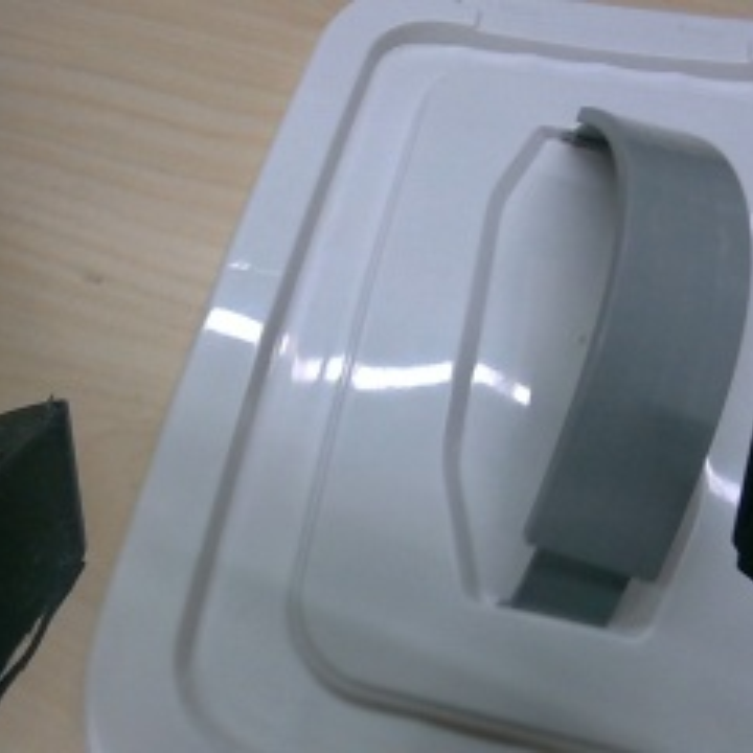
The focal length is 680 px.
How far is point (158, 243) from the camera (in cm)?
18.4
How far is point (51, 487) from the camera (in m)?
0.076
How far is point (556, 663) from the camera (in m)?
0.134
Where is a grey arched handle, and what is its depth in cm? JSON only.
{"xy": [660, 365], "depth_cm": 11.7}
